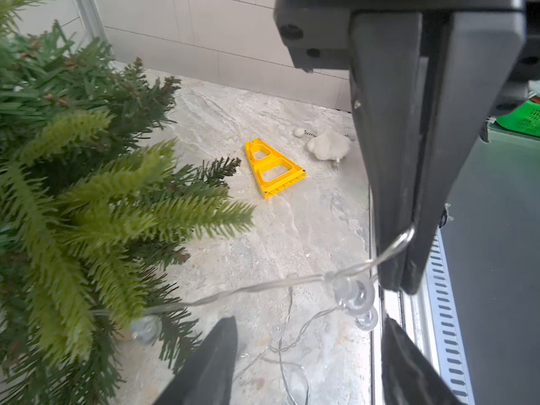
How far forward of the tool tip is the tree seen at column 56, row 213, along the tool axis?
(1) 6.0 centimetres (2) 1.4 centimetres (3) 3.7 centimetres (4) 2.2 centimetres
(1)
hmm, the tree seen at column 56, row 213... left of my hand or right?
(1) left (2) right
(1)
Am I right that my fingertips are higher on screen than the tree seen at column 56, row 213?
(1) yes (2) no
(2)
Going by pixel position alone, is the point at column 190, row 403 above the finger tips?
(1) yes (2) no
(2)
